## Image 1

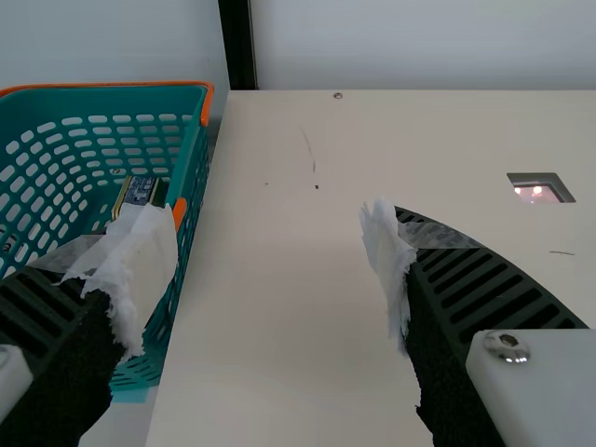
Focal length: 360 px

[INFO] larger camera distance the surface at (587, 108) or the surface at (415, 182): The surface at (587, 108).
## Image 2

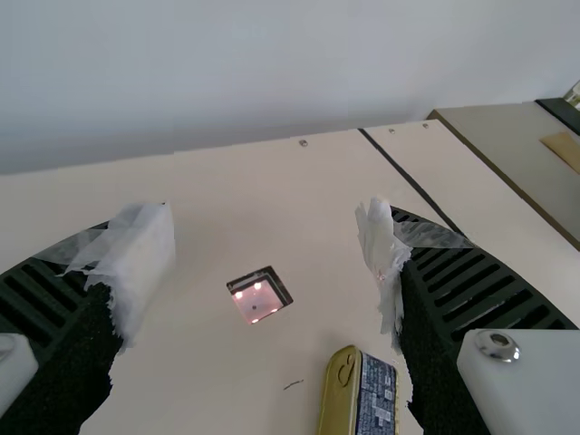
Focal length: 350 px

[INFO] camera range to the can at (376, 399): 292 mm.
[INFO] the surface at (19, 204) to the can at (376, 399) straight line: 369 mm.
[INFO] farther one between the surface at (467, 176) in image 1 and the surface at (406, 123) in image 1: The surface at (406, 123) in image 1.
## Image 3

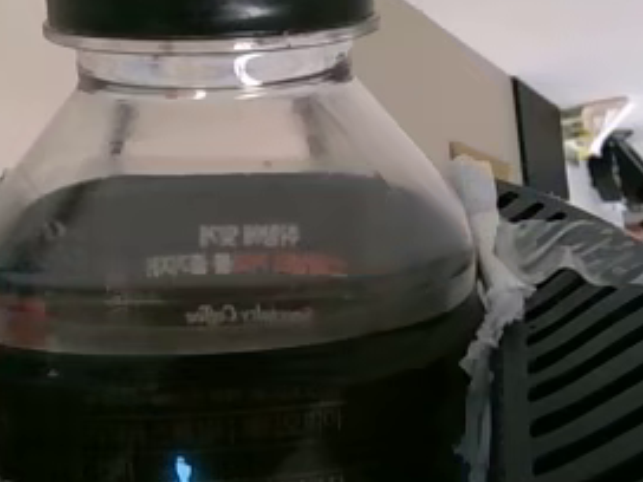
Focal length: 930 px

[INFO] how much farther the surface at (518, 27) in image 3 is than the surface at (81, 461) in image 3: 1061 mm.
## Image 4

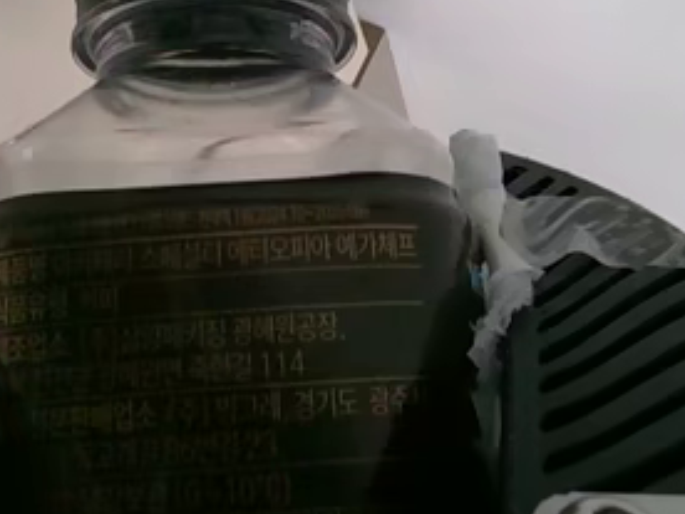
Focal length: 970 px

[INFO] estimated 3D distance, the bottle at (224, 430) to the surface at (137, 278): 17 mm.
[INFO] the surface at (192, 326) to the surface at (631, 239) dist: 47 mm.
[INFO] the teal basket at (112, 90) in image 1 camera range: 490 mm.
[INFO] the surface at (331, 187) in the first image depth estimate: 421 mm.
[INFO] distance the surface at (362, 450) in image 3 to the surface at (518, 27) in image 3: 1125 mm.
